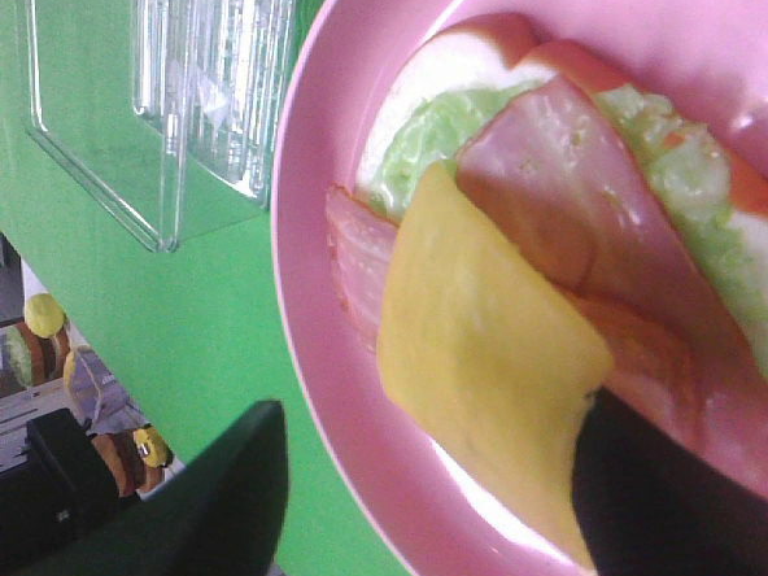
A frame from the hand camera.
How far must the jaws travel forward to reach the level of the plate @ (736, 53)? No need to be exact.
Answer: 4 centimetres.
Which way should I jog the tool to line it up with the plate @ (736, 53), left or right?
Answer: Right.
